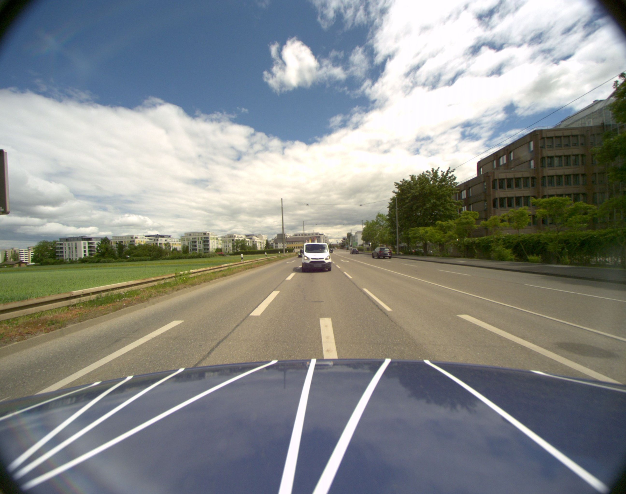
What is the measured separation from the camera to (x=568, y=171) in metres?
34.2

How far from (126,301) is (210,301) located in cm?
219

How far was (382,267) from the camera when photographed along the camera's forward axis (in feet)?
58.9

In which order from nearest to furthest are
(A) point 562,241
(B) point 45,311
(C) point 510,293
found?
(B) point 45,311 < (C) point 510,293 < (A) point 562,241

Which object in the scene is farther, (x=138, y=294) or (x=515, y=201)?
(x=515, y=201)

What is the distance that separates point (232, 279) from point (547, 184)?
4811 centimetres

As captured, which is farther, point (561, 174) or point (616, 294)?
point (561, 174)

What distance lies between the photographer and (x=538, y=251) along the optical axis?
1690 centimetres

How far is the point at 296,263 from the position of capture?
25202 millimetres

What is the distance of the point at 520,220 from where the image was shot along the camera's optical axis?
1652 centimetres

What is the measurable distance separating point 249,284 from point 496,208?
41365mm

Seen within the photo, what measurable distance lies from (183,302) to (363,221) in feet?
217

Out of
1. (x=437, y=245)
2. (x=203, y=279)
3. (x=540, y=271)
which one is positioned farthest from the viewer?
(x=437, y=245)

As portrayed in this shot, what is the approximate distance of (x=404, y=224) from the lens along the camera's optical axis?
39.0m

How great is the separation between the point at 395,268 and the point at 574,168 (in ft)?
135

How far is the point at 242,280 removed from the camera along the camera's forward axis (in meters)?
11.8

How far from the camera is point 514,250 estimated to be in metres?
18.8

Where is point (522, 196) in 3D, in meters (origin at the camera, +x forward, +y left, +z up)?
(34.74, -32.97, 8.34)

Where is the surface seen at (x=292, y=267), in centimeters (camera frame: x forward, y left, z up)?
(1923, 194, -160)

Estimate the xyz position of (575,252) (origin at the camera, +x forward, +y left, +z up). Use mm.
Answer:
(14524, -17259, -213)

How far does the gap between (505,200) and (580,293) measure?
36201 mm

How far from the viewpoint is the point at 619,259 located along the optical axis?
1265cm

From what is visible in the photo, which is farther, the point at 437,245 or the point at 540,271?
the point at 437,245
